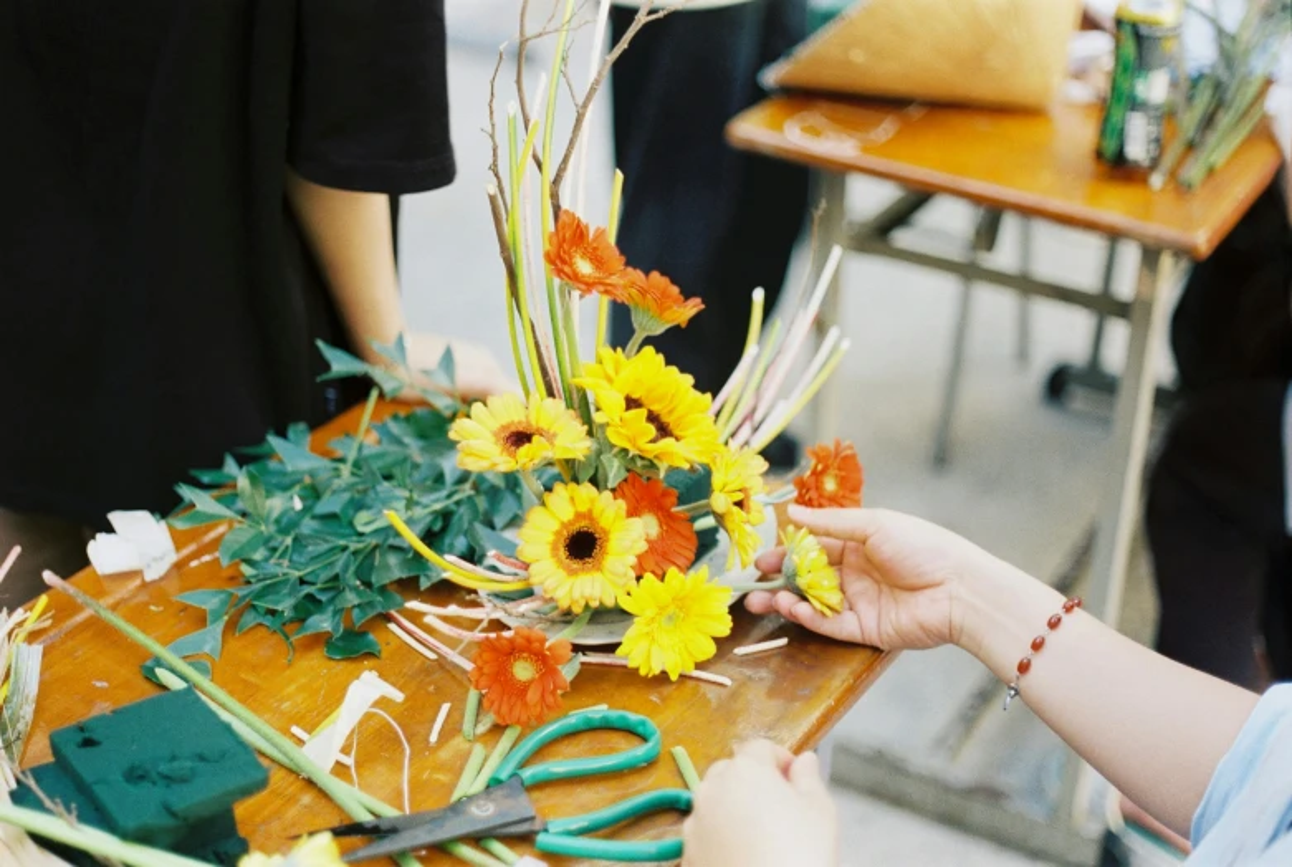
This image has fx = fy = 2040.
For the green floral foam block at 161,770, the width is 10 centimeters.
Comparing how far the green handled scissors at 520,809 and the beaded bracelet at 1038,647 are from the camera, the nearer is the green handled scissors.
Measured along its longest side, the green handled scissors at 520,809 is about 17 centimeters.
The beaded bracelet at 1038,647 and the green floral foam block at 161,770 sit about 48 centimeters from each other.
The direct distance between the white paper scrap at 349,718 and the green handled scissors at 520,809 works out to 11 centimeters.
